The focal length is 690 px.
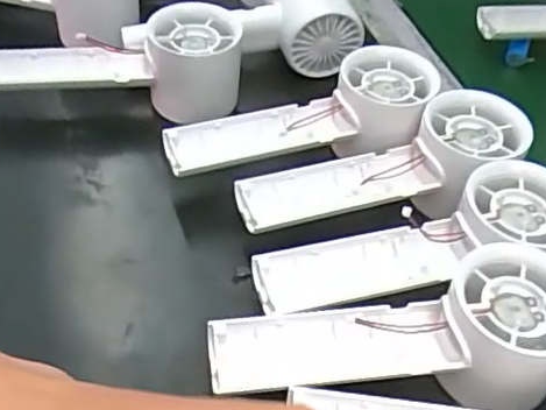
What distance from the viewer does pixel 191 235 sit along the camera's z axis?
37.6cm

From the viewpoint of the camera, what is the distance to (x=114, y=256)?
1.172ft

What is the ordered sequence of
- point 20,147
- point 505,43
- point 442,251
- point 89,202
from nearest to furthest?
1. point 442,251
2. point 89,202
3. point 20,147
4. point 505,43

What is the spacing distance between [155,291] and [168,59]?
140 mm

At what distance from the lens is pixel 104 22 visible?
0.450 metres

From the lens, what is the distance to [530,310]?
30.2cm

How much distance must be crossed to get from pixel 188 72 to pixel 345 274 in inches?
6.23

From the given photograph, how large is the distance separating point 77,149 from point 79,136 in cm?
1.4

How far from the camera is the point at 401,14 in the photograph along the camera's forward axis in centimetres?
54.2

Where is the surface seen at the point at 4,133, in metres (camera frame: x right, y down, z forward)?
(-0.169, -0.045, 0.434)

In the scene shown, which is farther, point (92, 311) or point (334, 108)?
point (334, 108)

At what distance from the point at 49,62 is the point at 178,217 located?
0.140 metres

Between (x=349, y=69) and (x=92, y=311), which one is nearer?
(x=92, y=311)

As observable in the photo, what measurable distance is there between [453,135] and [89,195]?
204 mm

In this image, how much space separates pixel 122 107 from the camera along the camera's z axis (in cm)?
44.7

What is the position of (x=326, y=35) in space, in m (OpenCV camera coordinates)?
(0.035, -0.110, 0.447)

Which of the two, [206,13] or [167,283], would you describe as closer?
[167,283]

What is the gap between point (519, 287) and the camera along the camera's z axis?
1.006 feet

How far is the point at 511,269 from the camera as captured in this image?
0.310m

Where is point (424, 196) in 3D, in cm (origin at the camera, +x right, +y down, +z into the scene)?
(8.0, -0.5, 36.9)

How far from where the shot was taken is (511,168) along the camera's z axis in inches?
13.68

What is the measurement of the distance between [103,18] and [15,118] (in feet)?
0.280

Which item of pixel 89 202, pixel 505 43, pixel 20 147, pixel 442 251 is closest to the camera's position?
pixel 442 251
